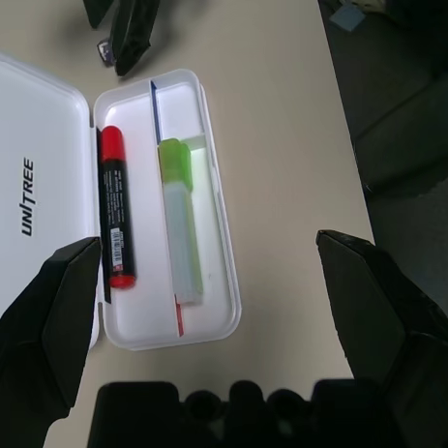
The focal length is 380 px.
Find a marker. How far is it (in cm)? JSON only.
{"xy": [118, 231], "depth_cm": 25.8}
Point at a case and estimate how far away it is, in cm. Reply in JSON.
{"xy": [26, 191], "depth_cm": 24.3}
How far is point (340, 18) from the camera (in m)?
1.152
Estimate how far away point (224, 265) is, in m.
0.248
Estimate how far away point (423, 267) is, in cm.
84.7
